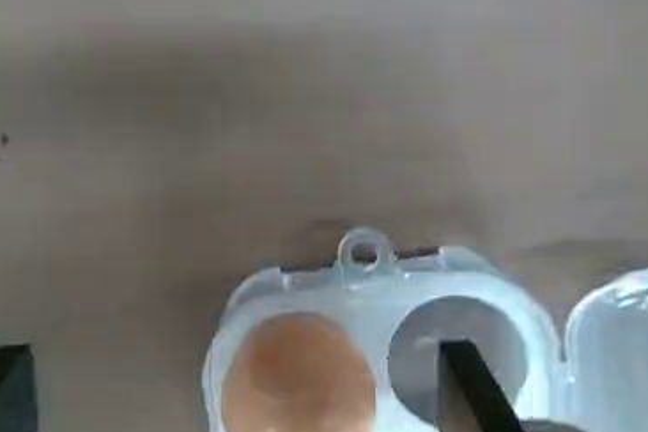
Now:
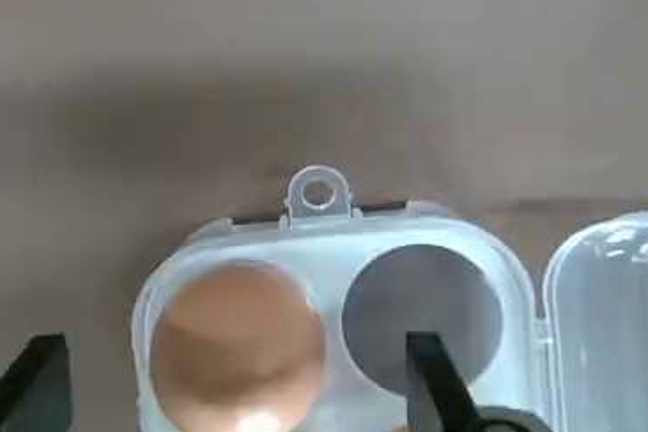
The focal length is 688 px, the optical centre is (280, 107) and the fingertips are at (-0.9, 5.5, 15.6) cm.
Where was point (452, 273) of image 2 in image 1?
[483, 320]
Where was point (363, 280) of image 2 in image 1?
[404, 328]
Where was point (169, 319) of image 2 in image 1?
[234, 370]
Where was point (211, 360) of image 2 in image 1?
[273, 405]
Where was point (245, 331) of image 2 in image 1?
[302, 378]
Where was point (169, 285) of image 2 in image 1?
[231, 338]
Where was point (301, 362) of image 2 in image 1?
[354, 407]
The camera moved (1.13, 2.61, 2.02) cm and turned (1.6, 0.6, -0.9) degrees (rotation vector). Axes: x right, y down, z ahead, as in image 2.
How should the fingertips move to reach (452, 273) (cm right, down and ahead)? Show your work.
Same point in image 1: (483, 320)
Lens distortion: small
Corrected for the turn = (483, 320) rotated by (-1.6, -0.6, 0.9) degrees = (473, 344)
Shift in y = 344 - 273 = 71 px
Pixels from centre = 344 - 107 = 237 px
Depth = (focal length · move down - pixels from centre · move ahead) / shift = (688 · 2.61 - 237 · 2.02) / 71 = (1795.68 - 478.74) / 71 = 1316.94 / 71 = 18.5 cm
Right of the camera = (x - centre x) · depth / focal length = (452 - 280) · 18.5 / 688 = 4.6 cm
Down from the camera = (y - centre y) · depth / focal length = (273 - 107) · 18.5 / 688 = 4.5 cm
Offset = (right, down, depth) - fingertips = (4.6, 4.5, 18.5) - (-0.9, 5.5, 15.6) = (5.5, -1.0, 2.9) cm
Between the fingers? no
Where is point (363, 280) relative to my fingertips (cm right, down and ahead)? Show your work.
Same point in image 1: (404, 328)
Lens distortion: small
Corrected for the turn = (404, 328) rotated by (-1.6, -0.6, 0.9) degrees = (394, 351)
Shift in y = 351 - 280 = 71 px
Pixels from centre = 351 - 107 = 244 px
Depth = (focal length · move down - pixels from centre · move ahead) / shift = (688 · 2.61 - 244 · 2.02) / 71 = (1795.68 - 492.88) / 71 = 1302.8 / 71 = 18.3 cm
Right of the camera = (x - centre x) · depth / focal length = (363 - 280) · 18.3 / 688 = 2.2 cm
Down from the camera = (y - centre y) · depth / focal length = (280 - 107) · 18.3 / 688 = 4.6 cm
Offset = (right, down, depth) - fingertips = (2.2, 4.6, 18.3) - (-0.9, 5.5, 15.6) = (3.1, -0.9, 2.7) cm
Between the fingers? no
